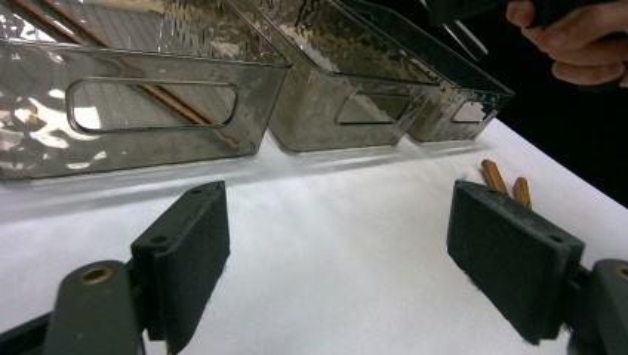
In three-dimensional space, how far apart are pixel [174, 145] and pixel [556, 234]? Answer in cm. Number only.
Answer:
19.1
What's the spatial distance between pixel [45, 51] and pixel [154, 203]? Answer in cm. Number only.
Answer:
8.8
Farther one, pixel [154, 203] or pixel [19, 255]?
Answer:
pixel [154, 203]
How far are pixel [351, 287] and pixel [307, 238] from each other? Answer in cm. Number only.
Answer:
4.1
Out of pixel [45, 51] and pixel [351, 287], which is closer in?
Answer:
pixel [45, 51]
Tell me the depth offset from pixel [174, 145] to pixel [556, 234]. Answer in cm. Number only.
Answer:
-12.9
